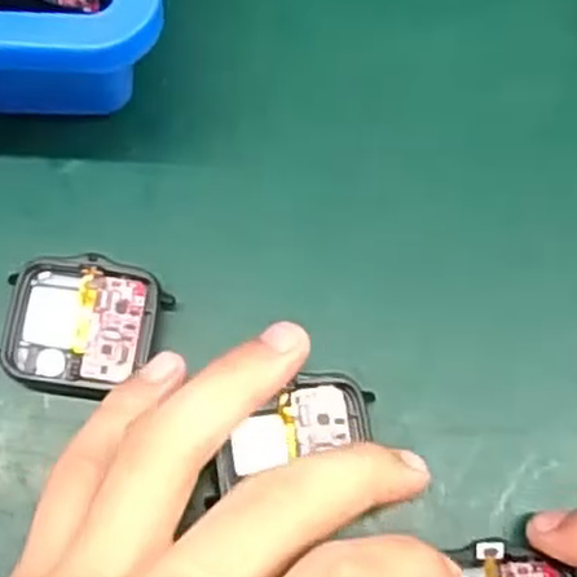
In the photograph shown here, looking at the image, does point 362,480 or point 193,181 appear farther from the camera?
point 193,181

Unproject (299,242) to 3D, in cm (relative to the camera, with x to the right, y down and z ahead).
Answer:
(0.3, -1.4, 27.0)

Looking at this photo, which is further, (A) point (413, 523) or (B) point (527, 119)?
(B) point (527, 119)

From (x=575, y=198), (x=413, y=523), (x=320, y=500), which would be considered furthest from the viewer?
(x=575, y=198)

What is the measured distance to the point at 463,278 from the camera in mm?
271

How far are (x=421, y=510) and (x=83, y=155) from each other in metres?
0.15

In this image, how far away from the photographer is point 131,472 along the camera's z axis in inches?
7.99

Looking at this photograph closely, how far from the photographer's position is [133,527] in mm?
201

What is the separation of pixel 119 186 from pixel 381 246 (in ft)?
0.28

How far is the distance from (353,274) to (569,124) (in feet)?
0.29

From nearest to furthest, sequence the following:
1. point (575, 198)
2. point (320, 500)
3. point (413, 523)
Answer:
point (320, 500)
point (413, 523)
point (575, 198)

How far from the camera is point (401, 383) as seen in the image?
261 millimetres

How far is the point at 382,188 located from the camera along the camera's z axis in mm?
276

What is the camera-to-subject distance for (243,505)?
0.20 meters

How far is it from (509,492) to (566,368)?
0.132 ft

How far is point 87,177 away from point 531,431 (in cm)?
15.3

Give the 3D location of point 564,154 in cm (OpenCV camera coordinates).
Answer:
(8.7, -4.3, 28.3)

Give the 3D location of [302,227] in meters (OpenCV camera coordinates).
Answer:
(0.004, -0.019, 0.271)

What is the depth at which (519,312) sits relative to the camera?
0.883 feet

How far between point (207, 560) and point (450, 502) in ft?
0.28

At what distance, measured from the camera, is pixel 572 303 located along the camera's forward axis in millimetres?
269

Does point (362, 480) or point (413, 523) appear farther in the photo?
point (413, 523)

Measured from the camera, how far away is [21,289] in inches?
9.99
